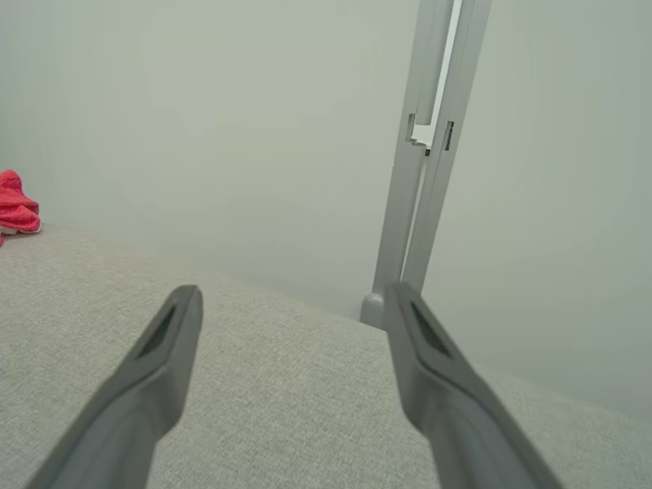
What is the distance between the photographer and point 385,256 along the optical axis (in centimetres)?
67.9

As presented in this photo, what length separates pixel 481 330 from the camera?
2.141ft

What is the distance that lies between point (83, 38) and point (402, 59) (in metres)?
0.595

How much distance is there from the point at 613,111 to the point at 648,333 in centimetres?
25.9

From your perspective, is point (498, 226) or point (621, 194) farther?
point (498, 226)

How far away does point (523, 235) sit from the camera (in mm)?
590

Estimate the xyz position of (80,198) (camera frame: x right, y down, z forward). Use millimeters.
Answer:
(-533, -101, 944)

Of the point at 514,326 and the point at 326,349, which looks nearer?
the point at 326,349

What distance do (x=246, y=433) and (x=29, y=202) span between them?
1.466 feet

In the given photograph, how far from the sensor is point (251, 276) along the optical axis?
2.622 feet

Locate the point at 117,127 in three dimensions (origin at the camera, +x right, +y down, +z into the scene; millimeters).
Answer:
(-392, -222, 830)

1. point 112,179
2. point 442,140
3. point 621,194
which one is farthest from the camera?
point 112,179

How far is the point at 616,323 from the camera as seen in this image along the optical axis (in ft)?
1.885

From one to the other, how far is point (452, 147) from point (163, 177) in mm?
511

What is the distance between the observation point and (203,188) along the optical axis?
2.581ft

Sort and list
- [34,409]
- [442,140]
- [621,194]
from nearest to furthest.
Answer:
1. [34,409]
2. [621,194]
3. [442,140]

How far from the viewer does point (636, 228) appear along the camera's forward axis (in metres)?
0.537

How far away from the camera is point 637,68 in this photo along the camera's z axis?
0.495 m

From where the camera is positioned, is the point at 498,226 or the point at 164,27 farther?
the point at 164,27

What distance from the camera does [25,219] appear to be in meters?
0.486

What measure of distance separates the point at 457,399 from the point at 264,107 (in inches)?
26.04

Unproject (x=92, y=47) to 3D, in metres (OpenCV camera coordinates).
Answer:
(-0.425, -0.360, 0.795)

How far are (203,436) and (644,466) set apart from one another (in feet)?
0.852
